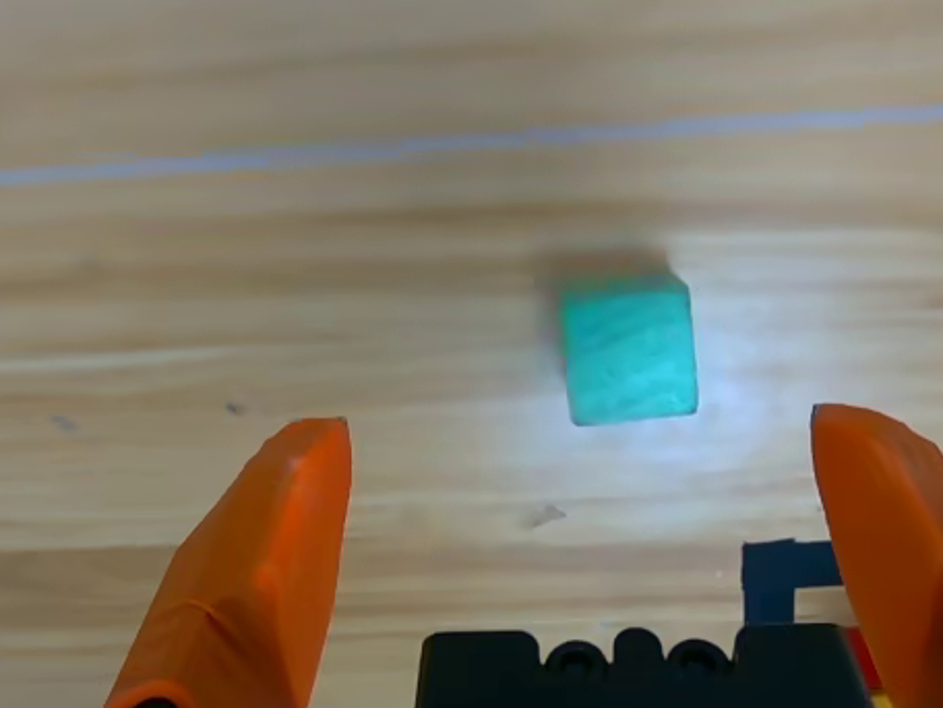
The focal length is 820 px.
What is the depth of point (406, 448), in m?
0.305
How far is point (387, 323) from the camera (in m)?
0.292
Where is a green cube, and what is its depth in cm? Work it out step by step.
Position in the image: (625, 352)
Endpoints: (565, 355), (693, 344)
Apparent span = sqrt((693 - 565)**2 + (355 - 344)**2) = 128 px
Physical span ~ 3.9 cm
Distance = focal length * physical span / apparent span = 820 * 3.9 / 128 = 25.0 cm
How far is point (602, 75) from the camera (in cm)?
26.5
